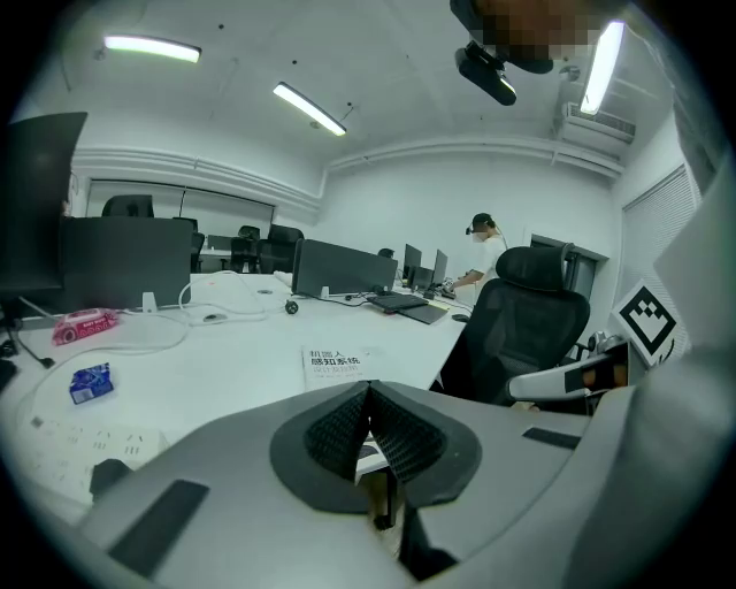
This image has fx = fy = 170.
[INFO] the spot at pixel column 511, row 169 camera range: 1.7 m
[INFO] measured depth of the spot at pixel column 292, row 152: 2.5 m
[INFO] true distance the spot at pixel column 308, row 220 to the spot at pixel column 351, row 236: 1.4 m
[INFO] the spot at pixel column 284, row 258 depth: 1.5 m
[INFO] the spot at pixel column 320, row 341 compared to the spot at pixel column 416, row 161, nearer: The spot at pixel column 320, row 341
